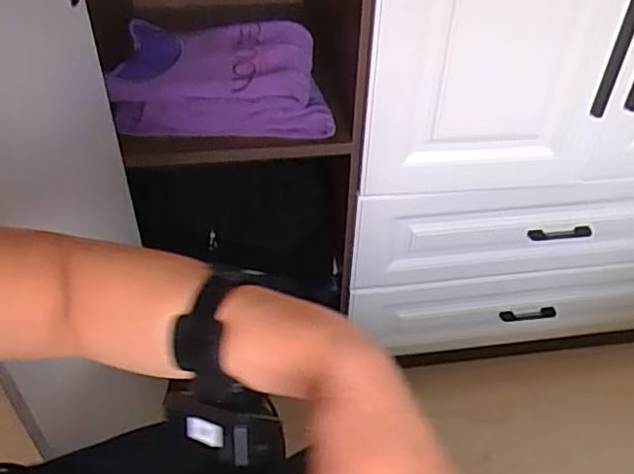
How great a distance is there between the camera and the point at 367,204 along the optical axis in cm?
96.6

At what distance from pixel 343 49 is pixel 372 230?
50.8 cm

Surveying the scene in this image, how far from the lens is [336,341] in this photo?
0.29m

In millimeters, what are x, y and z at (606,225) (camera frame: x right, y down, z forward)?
(514, -20, 1071)

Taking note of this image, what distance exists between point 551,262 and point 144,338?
0.94 m

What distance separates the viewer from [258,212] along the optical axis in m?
1.02

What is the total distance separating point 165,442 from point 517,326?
837 millimetres

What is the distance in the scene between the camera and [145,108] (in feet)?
2.83

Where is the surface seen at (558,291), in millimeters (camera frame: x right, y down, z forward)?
(470, 107, 1174)

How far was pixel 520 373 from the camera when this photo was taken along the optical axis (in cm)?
132.5

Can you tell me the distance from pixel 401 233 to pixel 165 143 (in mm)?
406

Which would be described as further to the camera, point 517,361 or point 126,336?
point 517,361

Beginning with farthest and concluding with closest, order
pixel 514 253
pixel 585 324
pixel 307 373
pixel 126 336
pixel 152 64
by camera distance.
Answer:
1. pixel 585 324
2. pixel 514 253
3. pixel 152 64
4. pixel 126 336
5. pixel 307 373

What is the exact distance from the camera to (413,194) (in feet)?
3.13

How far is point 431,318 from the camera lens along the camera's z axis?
1.17m

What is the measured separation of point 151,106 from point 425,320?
649 mm

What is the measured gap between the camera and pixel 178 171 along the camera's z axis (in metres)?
0.94

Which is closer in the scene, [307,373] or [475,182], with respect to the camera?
[307,373]

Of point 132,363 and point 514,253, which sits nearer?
point 132,363

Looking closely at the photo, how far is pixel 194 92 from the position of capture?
2.816ft

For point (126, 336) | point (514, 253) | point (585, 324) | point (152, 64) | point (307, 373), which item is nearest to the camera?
point (307, 373)

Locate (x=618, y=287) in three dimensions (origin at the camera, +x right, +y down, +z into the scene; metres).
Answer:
(0.598, 0.099, 1.195)

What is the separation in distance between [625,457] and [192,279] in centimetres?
134.0
